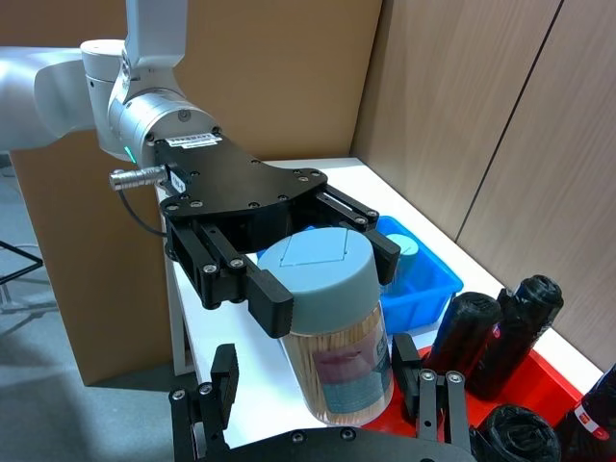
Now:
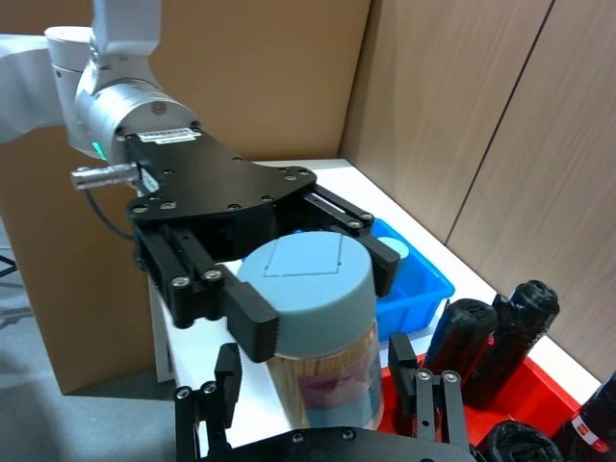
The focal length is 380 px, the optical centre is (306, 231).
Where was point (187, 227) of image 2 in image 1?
[213, 223]
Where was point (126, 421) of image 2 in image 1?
[145, 412]
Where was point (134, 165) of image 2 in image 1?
[163, 167]
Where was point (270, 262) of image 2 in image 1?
[285, 254]
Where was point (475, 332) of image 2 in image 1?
[480, 323]
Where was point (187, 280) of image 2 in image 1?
[215, 267]
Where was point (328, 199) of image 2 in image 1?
[338, 198]
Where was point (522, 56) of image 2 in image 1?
[530, 56]
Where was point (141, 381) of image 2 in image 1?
[159, 374]
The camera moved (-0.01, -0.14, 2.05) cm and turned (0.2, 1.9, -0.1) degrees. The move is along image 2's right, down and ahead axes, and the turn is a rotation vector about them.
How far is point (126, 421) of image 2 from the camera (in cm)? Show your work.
Same point in image 1: (145, 412)
Lens distortion: small
Without the rotation = (145, 412) rotated by (-0.2, -1.9, 0.1) degrees = (129, 416)
Parallax in y = 416 - 421 = -5 px, too small to triangulate
Estimated depth ≈ 96.0 cm
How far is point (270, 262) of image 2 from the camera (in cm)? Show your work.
Same point in image 1: (285, 254)
Lens distortion: small
Without the rotation = (285, 254) rotated by (-0.2, -1.9, 0.1) degrees = (272, 255)
Parallax in y = 255 - 262 = -7 px, too small to triangulate
Estimated depth ≈ 15.1 cm
